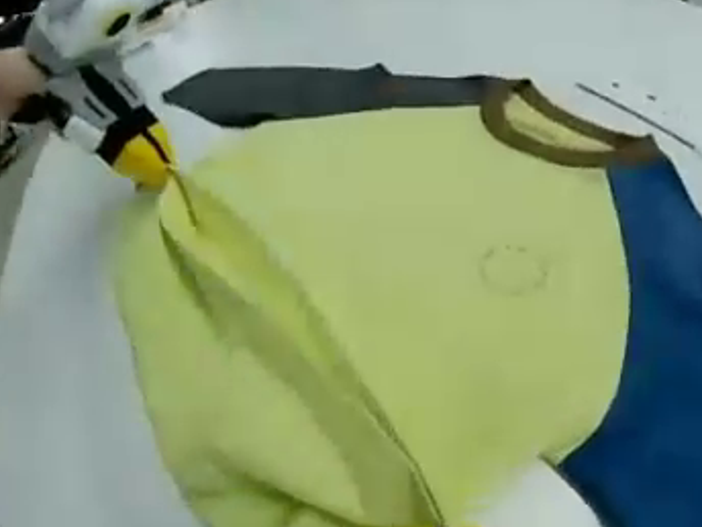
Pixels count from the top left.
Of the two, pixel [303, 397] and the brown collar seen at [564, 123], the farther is the brown collar seen at [564, 123].
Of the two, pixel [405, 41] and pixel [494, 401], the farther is pixel [405, 41].
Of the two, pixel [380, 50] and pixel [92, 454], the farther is pixel [380, 50].
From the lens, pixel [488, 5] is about 0.535 metres away.
